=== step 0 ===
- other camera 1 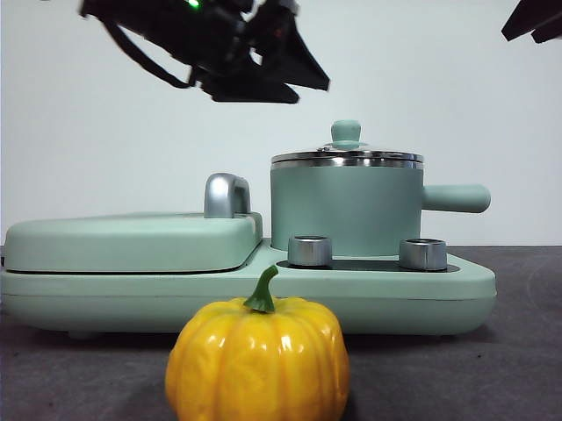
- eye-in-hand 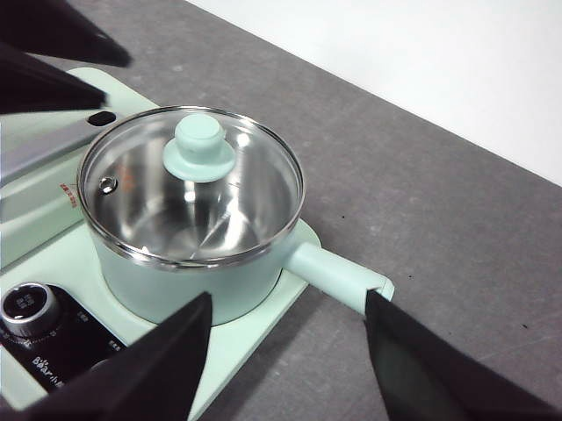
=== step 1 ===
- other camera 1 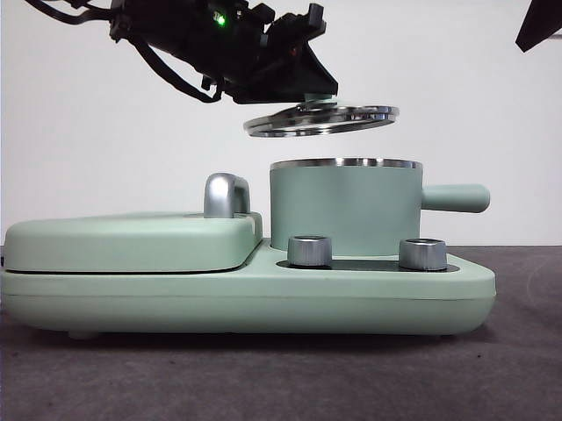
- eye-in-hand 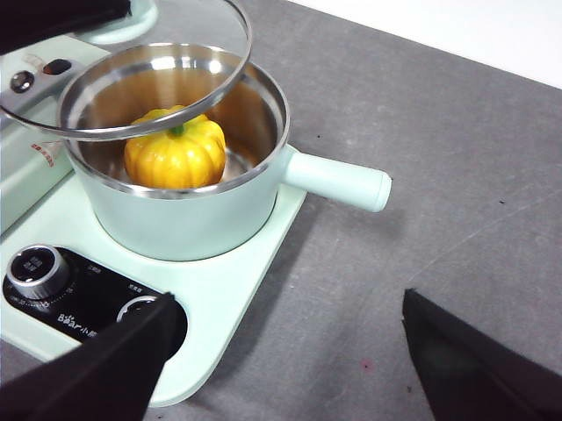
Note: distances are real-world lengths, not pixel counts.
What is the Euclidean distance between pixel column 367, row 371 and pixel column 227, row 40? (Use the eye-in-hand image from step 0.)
Measured in 3D, the distance from pixel column 367, row 371 to pixel column 227, row 40 is 25 inches.
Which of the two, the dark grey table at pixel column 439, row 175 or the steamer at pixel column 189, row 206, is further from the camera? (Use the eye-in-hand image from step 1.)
Of the dark grey table at pixel column 439, row 175 and the steamer at pixel column 189, row 206, the one sitting further away is the dark grey table.
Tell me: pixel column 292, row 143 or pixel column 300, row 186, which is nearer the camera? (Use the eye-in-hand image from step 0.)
Between pixel column 300, row 186 and pixel column 292, row 143, the nearer to the camera turns out to be pixel column 300, row 186.
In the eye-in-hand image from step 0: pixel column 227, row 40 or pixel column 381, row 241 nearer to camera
Of pixel column 227, row 40 and pixel column 381, row 241, the shallower in depth is pixel column 381, row 241.
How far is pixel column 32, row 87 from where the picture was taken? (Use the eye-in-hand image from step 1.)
The picture puts pixel column 32, row 87 at a depth of 12 inches.
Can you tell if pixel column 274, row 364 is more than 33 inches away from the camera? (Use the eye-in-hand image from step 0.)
no
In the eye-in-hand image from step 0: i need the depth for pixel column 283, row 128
The camera depth at pixel column 283, row 128 is 23 inches.
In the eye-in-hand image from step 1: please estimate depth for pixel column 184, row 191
Pixel column 184, row 191 lies at roughly 9 inches from the camera.
